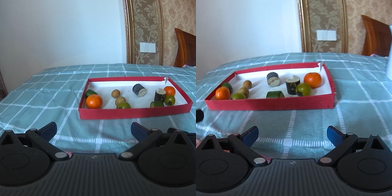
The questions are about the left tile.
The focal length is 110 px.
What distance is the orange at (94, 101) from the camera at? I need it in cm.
27.6 cm
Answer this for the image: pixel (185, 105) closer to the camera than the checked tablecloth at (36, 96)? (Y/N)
Y
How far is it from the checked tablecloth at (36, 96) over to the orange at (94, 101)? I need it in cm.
24.8 cm
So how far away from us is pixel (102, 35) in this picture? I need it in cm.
83.2 cm
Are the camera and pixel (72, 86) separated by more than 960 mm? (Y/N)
N
